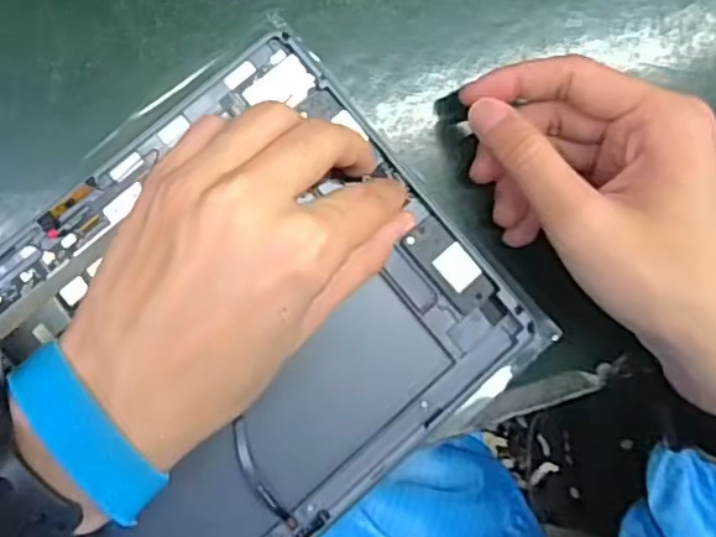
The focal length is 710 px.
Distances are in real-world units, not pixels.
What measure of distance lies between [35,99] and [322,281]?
167 millimetres

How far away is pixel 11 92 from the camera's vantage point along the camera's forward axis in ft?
0.943

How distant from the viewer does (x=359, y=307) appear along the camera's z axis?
31.2cm

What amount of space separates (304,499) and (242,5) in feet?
0.697

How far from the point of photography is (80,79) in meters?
0.294

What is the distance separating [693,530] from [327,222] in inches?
8.06

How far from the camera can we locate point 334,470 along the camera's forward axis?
308mm

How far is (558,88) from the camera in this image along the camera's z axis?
30.4 centimetres

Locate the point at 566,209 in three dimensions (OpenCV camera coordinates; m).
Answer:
(0.076, -0.025, 0.288)

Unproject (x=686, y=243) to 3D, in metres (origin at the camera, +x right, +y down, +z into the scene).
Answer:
(0.113, -0.013, 0.280)

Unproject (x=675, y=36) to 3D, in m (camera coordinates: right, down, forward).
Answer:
(0.147, -0.113, 0.355)

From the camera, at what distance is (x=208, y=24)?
1.005 ft

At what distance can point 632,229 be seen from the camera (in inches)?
11.06

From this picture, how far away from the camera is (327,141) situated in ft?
0.794

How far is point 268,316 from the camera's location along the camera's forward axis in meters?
0.218

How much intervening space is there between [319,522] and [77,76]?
0.697 feet
